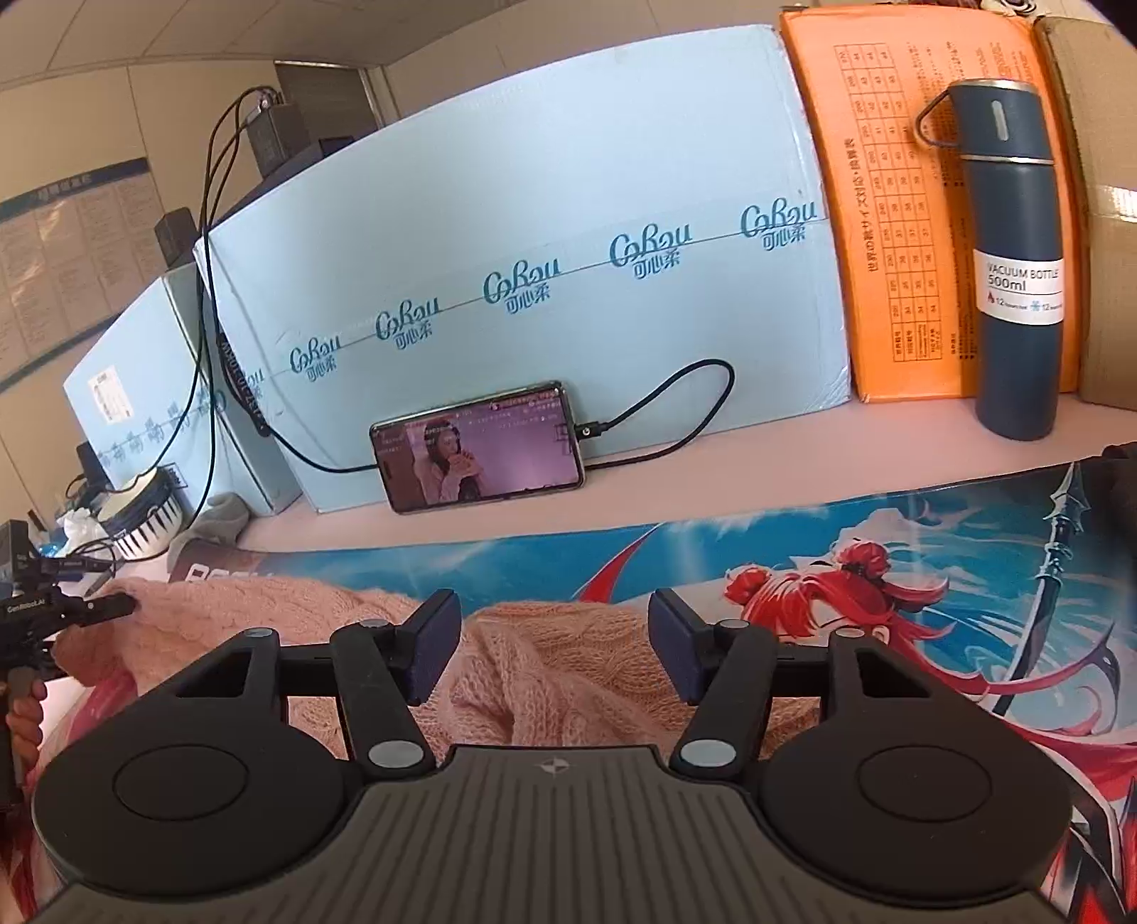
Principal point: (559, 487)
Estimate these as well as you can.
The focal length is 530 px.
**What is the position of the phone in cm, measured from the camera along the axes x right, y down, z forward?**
(-4.6, -1.9, 37.3)

